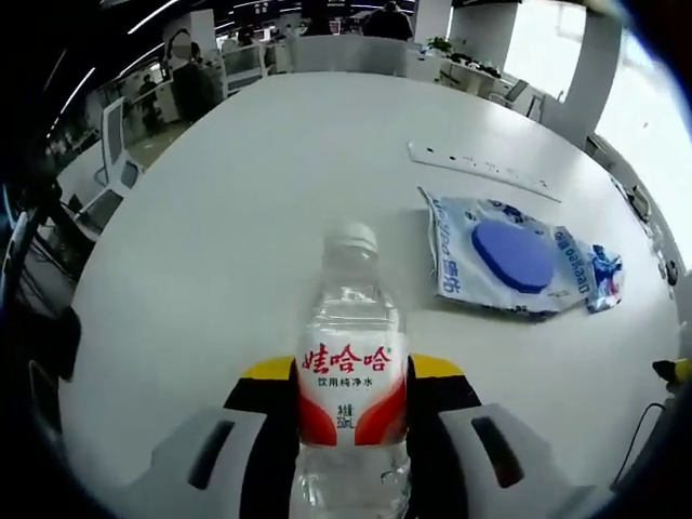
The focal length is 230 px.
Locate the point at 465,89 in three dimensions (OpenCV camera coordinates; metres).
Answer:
(1.819, -2.709, 2.608)

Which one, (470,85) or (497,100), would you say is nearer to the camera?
(497,100)

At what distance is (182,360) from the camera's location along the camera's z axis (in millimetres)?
122

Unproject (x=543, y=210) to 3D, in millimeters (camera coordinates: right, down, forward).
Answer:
(277, -68, 241)

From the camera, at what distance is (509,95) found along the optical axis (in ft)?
5.53

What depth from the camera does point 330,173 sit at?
9.45 inches

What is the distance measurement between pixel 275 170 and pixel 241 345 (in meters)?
0.19

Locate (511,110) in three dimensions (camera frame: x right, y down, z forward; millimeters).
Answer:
(621, -570, 588)

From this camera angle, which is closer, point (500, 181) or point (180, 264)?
point (180, 264)

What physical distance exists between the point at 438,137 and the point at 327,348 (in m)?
0.36

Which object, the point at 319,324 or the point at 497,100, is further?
the point at 497,100

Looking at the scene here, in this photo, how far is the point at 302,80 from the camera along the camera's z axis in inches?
20.25

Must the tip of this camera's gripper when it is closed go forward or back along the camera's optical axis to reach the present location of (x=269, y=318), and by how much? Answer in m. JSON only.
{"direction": "forward", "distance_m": 0.025}

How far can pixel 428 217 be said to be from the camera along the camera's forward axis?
209 mm

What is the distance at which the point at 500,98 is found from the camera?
5.654ft

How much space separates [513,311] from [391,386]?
0.449 feet

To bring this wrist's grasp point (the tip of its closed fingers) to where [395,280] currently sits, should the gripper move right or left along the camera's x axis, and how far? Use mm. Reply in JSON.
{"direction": "right", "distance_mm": 35}

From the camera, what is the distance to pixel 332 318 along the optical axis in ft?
0.28

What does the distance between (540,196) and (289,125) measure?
16.36 inches

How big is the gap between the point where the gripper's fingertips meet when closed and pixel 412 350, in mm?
48

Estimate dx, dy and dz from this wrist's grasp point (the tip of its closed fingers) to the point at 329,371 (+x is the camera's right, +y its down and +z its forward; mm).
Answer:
(-6, -9, -48)

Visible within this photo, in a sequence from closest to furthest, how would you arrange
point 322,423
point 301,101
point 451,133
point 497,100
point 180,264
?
point 322,423
point 180,264
point 451,133
point 301,101
point 497,100

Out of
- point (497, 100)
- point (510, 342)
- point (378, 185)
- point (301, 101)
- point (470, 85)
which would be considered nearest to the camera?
point (510, 342)

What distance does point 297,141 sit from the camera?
0.28 meters

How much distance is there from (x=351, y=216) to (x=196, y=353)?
17.4 centimetres

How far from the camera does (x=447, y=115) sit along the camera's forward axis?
39.2 centimetres

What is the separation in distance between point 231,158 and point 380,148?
0.662 feet
